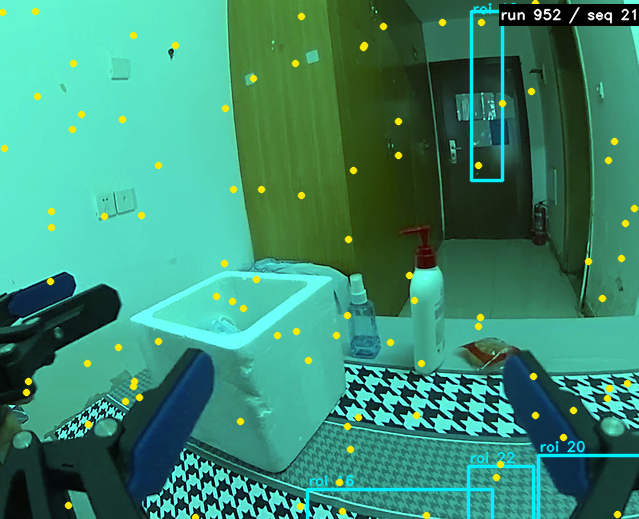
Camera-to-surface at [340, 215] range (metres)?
1.58
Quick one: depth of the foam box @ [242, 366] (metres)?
0.28
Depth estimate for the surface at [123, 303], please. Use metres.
1.19
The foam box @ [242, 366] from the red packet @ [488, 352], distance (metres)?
0.33
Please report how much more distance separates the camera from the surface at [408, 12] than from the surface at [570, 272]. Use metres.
0.37
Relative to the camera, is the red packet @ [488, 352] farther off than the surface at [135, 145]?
no
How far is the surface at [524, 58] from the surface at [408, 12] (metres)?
1.36
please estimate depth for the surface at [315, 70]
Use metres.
1.42
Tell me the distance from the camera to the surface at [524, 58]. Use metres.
2.81
